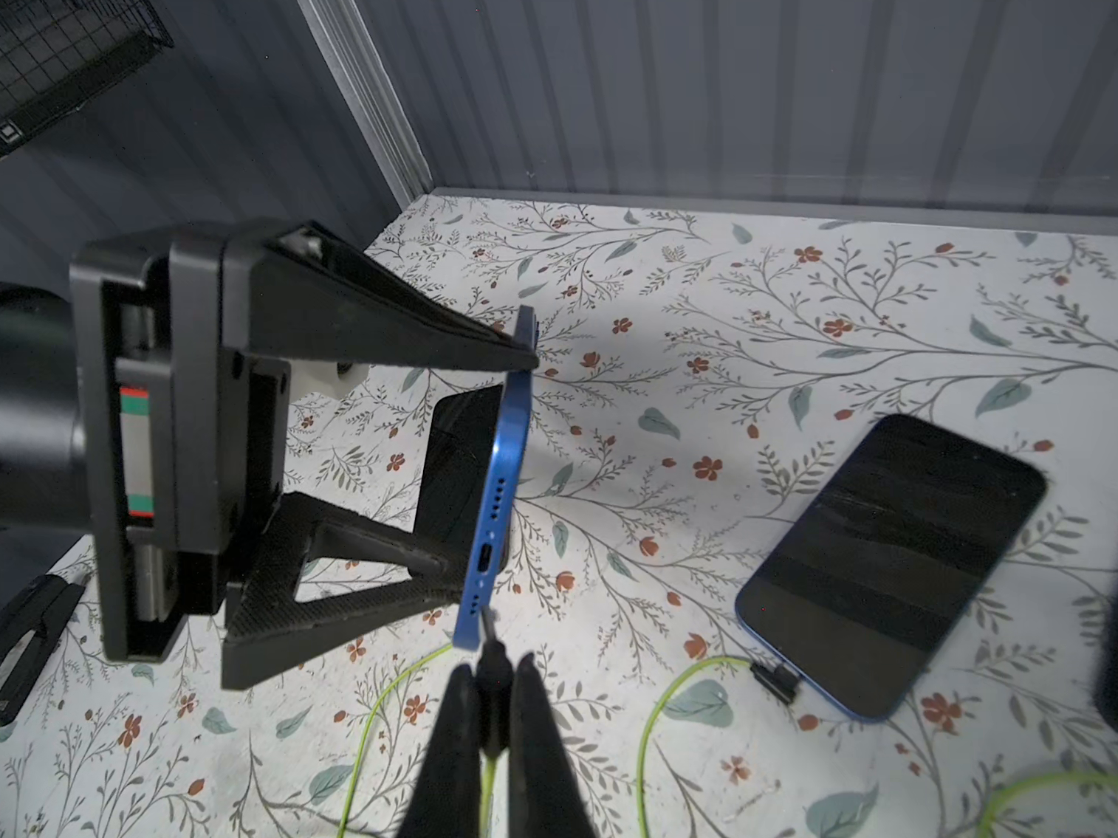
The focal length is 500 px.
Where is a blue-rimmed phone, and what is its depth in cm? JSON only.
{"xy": [516, 401], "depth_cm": 12.5}
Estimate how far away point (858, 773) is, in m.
0.207
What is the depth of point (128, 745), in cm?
33.5
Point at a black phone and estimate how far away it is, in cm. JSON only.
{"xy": [856, 598], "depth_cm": 23.7}
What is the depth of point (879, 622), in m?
0.228
